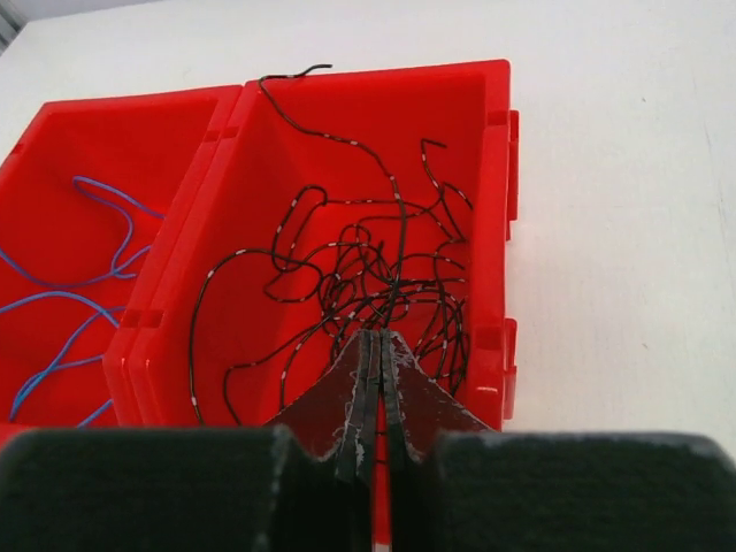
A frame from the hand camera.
Input: Range to the point at (451,36)?
A) 194.2 cm
B) 109.7 cm
C) 61.9 cm
D) 35.0 cm
Output: D)
Input: Range to the R-hand red bin at (500,173)?
A) 17.3 cm
B) 33.2 cm
Output: A)
Input: Range to the point at (521,352)?
A) 21.6 cm
B) 11.3 cm
C) 3.1 cm
D) 5.9 cm
Output: A)
Input: Range to the point at (308,294)?
A) 52.8 cm
B) 76.8 cm
C) 36.3 cm
D) 25.0 cm
Output: D)
Input: Range to the point at (504,91)?
A) 26.9 cm
B) 19.2 cm
Output: B)
Input: Range to the point at (161,265)?
A) 18.7 cm
B) 33.2 cm
Output: A)
Input: Where along the depth axis is the point at (714,346), counting from the camera?
A) 55.3 cm
B) 32.9 cm
C) 19.6 cm
D) 11.7 cm
Output: C)
Input: is the point at (711,309) closer than 34 cm to the camera
A) Yes
B) No
Output: A)
